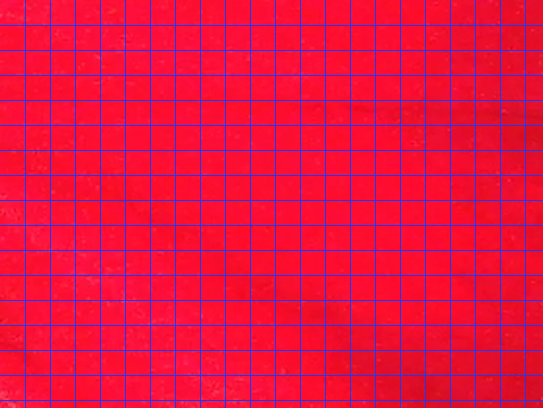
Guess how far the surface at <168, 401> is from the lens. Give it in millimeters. ~183 millimetres.
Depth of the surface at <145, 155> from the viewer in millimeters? ~181 millimetres.
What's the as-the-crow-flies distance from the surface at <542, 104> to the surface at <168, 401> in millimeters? ~108 millimetres.
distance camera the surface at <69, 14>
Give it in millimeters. ~188 millimetres.
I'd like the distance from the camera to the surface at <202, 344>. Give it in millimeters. ~178 millimetres.
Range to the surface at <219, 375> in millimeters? ~176 millimetres.
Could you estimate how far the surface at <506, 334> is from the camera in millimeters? ~145 millimetres.
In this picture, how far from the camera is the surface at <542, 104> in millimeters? ~138 millimetres.
